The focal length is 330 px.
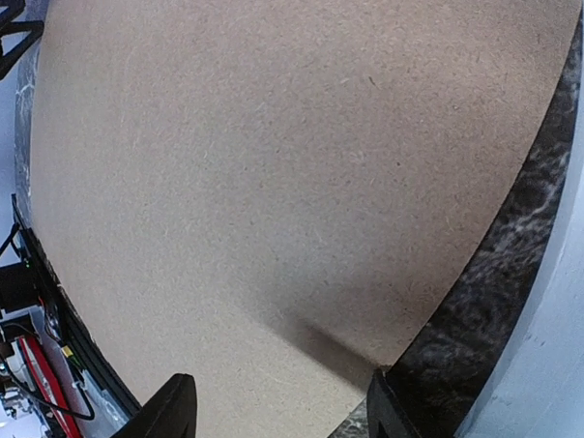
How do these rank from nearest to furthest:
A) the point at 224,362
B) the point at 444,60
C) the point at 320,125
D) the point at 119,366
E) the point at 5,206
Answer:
1. the point at 444,60
2. the point at 320,125
3. the point at 224,362
4. the point at 119,366
5. the point at 5,206

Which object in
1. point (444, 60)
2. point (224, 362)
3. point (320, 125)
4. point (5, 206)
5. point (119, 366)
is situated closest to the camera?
point (444, 60)

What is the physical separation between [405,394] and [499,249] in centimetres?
4.4

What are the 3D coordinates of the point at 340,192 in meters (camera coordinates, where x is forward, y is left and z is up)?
(0.092, -0.014, 0.007)

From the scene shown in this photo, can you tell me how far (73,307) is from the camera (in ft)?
0.92

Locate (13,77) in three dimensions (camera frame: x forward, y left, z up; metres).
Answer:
(0.353, 0.429, 0.222)

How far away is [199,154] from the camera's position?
0.12 metres

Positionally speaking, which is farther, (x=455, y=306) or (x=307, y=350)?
(x=307, y=350)

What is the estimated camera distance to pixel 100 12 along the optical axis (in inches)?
6.32

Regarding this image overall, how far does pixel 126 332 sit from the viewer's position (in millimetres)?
198

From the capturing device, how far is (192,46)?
0.380 ft

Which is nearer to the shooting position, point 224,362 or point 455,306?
point 455,306

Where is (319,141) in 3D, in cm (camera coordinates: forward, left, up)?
(9.3, -0.8, 2.2)

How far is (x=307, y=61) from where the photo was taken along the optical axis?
9.0 centimetres

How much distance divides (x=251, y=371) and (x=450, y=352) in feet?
0.27

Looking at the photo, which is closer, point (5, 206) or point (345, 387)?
point (345, 387)

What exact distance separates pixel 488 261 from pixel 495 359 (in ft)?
0.09

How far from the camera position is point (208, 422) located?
16.0 cm

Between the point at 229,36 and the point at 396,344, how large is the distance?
0.12m

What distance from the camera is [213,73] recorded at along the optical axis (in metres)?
0.11

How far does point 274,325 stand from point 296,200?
0.154ft

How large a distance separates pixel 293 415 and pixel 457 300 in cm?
8.4

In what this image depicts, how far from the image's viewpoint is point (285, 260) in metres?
0.11
